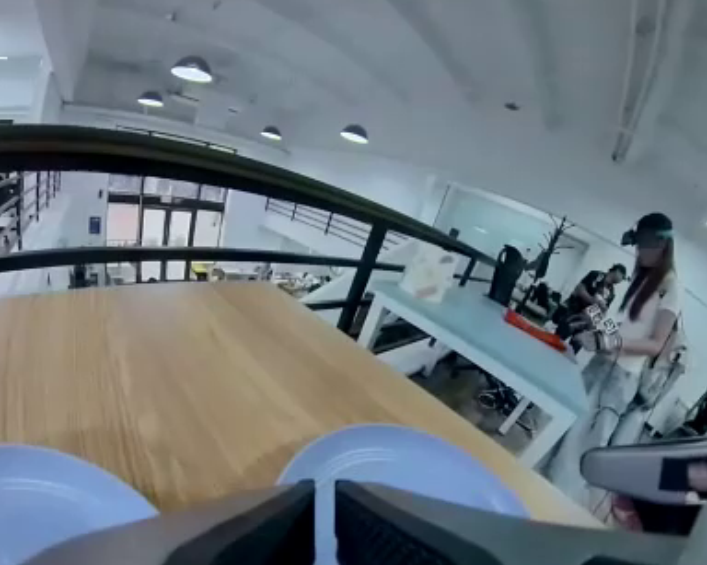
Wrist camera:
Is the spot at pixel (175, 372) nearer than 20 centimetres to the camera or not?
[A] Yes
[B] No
[B]

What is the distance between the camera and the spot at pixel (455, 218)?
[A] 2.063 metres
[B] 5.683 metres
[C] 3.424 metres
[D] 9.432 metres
[B]

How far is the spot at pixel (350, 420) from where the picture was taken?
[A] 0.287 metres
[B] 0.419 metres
[A]

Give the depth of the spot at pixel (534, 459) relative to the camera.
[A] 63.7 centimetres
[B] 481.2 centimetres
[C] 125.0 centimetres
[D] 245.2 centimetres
[A]

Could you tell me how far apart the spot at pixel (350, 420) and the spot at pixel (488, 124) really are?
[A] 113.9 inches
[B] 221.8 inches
[B]

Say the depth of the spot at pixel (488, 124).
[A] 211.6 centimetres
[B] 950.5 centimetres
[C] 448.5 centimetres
[C]

